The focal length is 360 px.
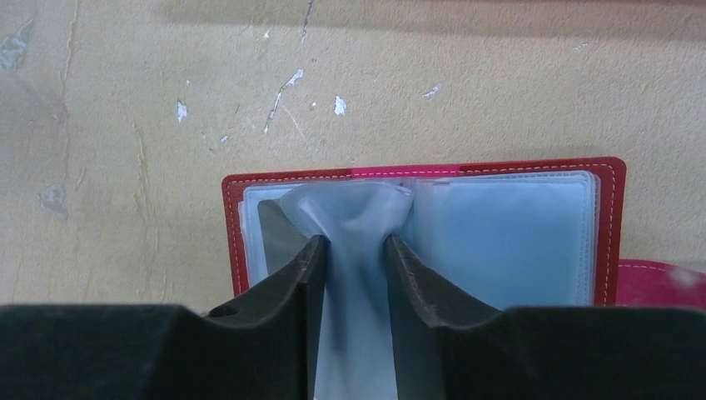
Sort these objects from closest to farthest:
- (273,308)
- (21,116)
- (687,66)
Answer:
(273,308)
(687,66)
(21,116)

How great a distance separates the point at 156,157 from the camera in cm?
16.5

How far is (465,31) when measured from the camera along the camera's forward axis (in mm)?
135

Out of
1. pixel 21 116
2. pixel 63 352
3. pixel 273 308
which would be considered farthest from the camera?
pixel 21 116

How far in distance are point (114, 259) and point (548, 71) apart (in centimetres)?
21.3

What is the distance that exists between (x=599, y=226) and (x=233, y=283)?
0.160m

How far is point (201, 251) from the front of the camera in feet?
0.561

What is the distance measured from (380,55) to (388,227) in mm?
68

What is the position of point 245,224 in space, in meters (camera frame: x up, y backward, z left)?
(-0.008, -0.163, 0.052)

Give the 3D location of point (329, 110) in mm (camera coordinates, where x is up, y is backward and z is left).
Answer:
(39, -148, 13)

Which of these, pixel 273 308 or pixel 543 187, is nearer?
pixel 273 308

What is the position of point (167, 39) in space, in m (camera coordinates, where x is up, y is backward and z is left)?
(0.071, -0.153, 0.082)

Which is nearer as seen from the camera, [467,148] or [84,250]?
[467,148]

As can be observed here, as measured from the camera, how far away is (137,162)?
6.55 inches

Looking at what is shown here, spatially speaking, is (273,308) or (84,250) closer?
(273,308)

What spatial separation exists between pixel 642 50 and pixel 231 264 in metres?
0.186

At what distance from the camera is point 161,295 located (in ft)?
0.589

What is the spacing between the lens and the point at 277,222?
0.520 ft

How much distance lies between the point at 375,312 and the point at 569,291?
0.265 feet

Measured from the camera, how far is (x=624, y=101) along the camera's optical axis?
0.131 metres

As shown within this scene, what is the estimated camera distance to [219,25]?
0.486 feet

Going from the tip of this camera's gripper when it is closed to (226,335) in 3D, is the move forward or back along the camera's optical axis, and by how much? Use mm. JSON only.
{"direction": "back", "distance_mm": 107}

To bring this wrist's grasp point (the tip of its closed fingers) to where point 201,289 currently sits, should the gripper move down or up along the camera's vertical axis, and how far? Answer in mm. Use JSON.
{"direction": "down", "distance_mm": 25}

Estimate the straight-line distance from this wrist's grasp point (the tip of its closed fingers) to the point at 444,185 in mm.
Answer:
43

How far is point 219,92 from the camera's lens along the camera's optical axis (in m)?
0.154

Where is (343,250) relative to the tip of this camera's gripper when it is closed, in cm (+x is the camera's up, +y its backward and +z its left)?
(-0.4, -0.5, 0.5)

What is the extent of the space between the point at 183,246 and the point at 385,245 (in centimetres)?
9.7
